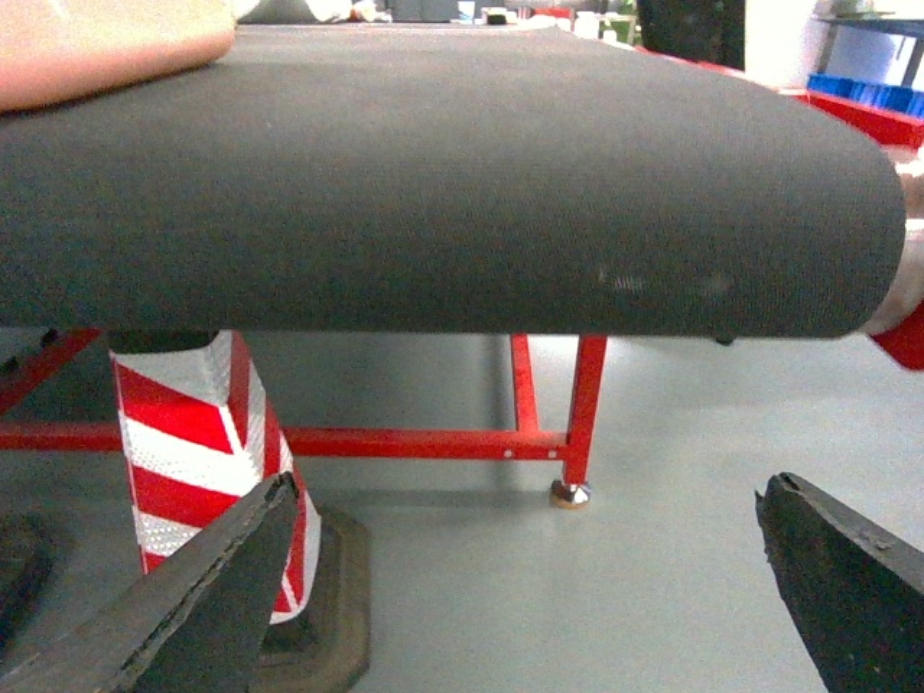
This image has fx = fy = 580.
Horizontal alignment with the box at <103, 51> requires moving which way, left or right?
left
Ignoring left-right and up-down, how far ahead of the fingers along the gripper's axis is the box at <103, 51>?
251mm along the approach axis.
